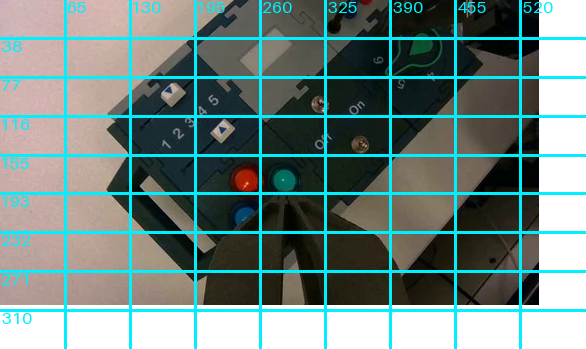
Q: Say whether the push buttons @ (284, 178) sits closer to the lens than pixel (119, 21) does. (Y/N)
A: Y.
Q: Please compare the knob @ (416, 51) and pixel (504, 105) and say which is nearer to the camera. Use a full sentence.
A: Between the knob @ (416, 51) and pixel (504, 105), the one that comes first in depth is the knob @ (416, 51).
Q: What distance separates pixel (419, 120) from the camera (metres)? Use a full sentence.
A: From the viewpoint of this photo, pixel (419, 120) is 0.260 m away.
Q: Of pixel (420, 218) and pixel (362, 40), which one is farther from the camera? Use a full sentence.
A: Of pixel (362, 40) and pixel (420, 218), the more remote from the camera is pixel (420, 218).
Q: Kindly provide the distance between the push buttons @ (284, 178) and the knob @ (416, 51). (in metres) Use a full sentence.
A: The push buttons @ (284, 178) and the knob @ (416, 51) sit about 0.165 m from each other.
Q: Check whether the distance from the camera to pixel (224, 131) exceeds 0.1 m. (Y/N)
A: Y.
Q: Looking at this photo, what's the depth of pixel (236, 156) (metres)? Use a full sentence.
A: The z-distance from the camera to pixel (236, 156) is 0.251 m.
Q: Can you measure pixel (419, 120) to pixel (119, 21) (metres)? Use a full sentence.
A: The direct distance between pixel (419, 120) and pixel (119, 21) works out to 0.368 m.
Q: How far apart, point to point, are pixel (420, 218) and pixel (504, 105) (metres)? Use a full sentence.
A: Pixel (504, 105) lies at a distance from pixel (420, 218) of about 0.182 m.
